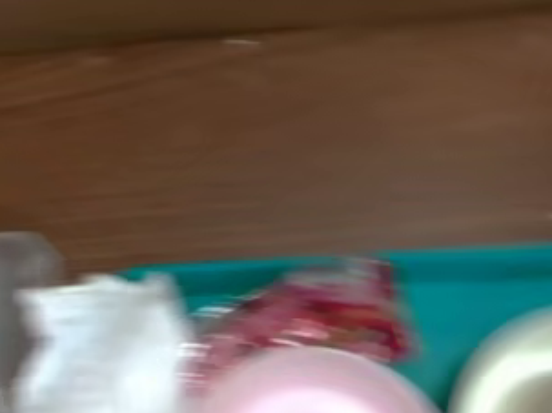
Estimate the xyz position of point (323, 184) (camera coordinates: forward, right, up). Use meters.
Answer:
(0.340, 0.027, 0.012)

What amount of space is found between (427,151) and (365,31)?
0.089m

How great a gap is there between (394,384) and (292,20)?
227 millimetres

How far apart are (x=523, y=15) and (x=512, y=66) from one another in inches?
1.18

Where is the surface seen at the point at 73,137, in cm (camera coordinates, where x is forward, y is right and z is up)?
(36.5, -12.4, 4.2)

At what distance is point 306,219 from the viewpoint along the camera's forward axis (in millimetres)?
331

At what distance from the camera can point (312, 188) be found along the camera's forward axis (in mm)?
339

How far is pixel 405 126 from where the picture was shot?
35.2 centimetres

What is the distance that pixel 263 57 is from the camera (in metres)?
0.378

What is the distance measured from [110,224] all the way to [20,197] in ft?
0.196

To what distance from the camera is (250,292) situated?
0.303 meters

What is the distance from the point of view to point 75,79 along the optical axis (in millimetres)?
382

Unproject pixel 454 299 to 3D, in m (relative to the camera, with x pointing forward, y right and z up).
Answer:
(0.303, 0.092, -0.048)

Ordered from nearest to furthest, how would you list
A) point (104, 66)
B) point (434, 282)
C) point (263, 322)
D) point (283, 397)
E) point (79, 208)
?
point (283, 397), point (263, 322), point (434, 282), point (79, 208), point (104, 66)

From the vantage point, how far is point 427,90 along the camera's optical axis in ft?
1.187

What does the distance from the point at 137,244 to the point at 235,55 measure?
0.449 feet

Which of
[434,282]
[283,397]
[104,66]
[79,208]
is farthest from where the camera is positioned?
[104,66]

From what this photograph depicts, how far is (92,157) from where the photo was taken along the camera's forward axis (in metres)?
0.359

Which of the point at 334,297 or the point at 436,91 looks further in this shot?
the point at 436,91

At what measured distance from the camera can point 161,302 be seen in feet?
0.905

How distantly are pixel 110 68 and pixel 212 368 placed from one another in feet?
0.704

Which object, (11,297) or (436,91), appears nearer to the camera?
(11,297)

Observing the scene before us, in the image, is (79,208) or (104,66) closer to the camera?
(79,208)
